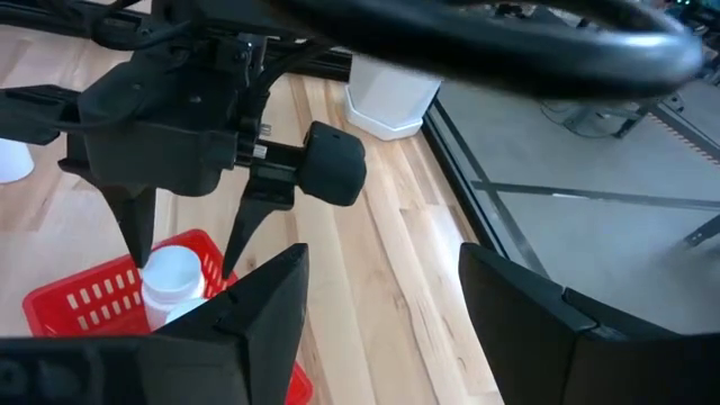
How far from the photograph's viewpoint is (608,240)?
2.092 metres

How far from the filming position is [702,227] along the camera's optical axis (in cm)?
242.4

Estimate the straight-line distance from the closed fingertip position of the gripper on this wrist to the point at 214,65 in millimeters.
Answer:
124

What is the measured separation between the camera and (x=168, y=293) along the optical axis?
0.752 feet

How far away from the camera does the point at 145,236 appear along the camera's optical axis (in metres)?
0.223

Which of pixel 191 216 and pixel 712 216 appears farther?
pixel 712 216

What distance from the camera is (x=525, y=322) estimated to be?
7.4 centimetres

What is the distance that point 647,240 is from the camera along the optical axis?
2.223 metres

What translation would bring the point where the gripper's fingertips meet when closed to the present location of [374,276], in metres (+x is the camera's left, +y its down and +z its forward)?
(-0.006, 0.059, 0.268)

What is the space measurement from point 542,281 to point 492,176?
2232mm

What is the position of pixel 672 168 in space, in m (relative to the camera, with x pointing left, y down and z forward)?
(-2.698, -0.275, 3.110)

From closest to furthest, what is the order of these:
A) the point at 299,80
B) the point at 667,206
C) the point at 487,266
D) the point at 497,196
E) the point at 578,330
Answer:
the point at 578,330 < the point at 487,266 < the point at 299,80 < the point at 497,196 < the point at 667,206

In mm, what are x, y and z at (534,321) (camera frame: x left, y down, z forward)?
(-35, 24, 71)

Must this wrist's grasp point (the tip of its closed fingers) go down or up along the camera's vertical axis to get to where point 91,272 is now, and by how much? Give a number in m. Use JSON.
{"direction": "down", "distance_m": 0.029}

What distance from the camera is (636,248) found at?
2.126 metres

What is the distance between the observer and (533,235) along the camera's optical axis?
1907 mm

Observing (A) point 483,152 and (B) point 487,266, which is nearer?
(B) point 487,266

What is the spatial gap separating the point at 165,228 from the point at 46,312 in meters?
0.126

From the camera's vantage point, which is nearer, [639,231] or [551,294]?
[551,294]

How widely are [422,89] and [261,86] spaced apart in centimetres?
35.7

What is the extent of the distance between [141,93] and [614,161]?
3457 mm

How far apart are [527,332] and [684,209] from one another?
349.3 centimetres

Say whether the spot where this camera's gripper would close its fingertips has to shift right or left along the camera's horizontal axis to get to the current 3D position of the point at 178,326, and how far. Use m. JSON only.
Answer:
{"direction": "left", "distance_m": 0.040}

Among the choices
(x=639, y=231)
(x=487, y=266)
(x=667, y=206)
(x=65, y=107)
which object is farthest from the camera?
(x=667, y=206)

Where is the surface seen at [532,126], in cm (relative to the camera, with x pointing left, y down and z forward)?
(-135.2, -57.1, 282.3)

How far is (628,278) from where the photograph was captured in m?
1.906

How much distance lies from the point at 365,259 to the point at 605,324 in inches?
13.00
